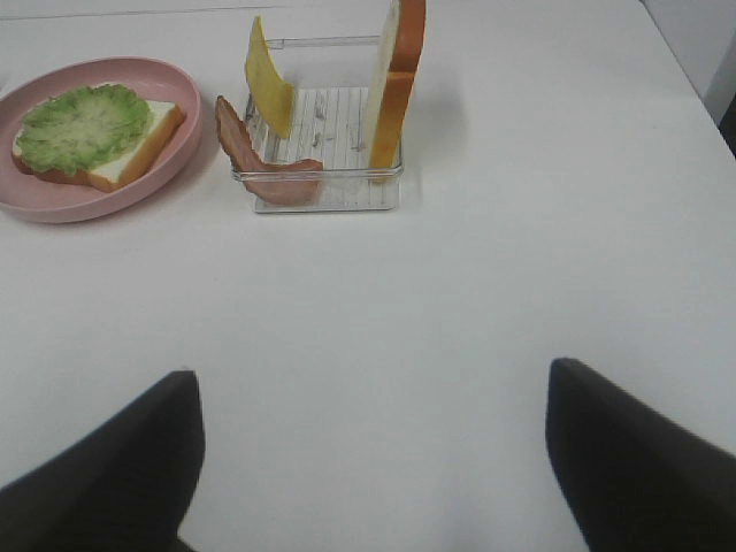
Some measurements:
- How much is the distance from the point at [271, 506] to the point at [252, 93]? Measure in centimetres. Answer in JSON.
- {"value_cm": 32.7}
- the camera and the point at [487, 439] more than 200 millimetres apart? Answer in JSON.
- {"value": true}
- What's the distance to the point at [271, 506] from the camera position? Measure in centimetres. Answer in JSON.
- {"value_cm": 33.1}
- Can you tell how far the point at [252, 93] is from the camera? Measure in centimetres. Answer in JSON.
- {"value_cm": 49.2}
